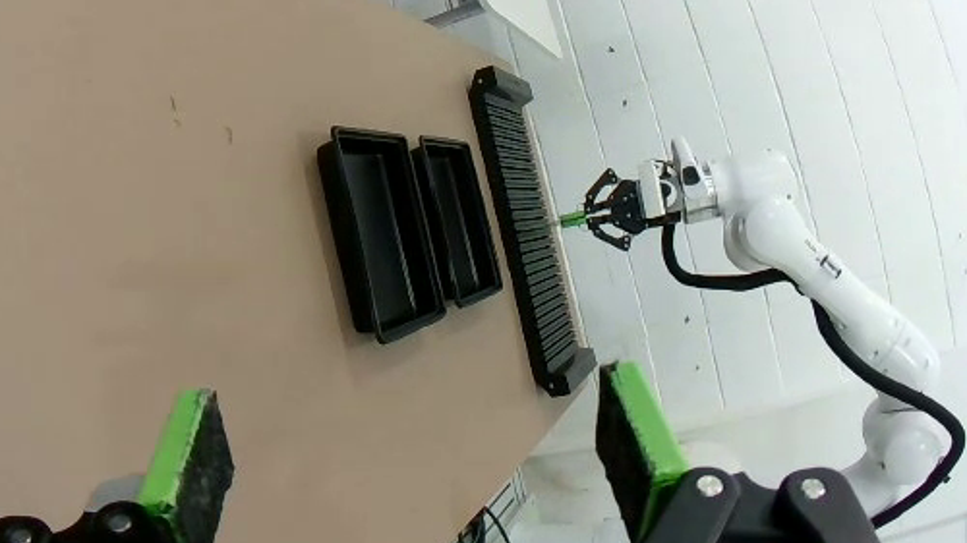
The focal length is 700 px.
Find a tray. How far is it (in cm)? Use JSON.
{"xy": [409, 290], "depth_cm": 67.9}
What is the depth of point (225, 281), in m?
0.459
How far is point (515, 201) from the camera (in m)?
0.984
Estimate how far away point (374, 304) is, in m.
0.581
